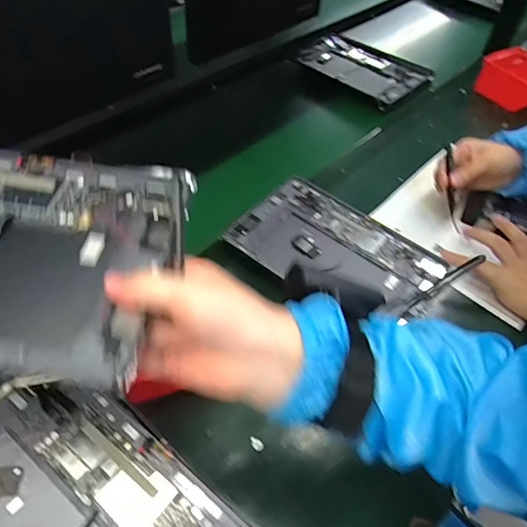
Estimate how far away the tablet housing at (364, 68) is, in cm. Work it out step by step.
Edges: (301, 50), (412, 93)
Real size ≈ 24.1 cm
Size in pixels = √((412 − 301)² + (93 − 50)²) = 119 px
Focal length ≈ 450 px
Distance = focal length × real size / size in pixels = 450 × 24.1 / 119 = 91.1 cm
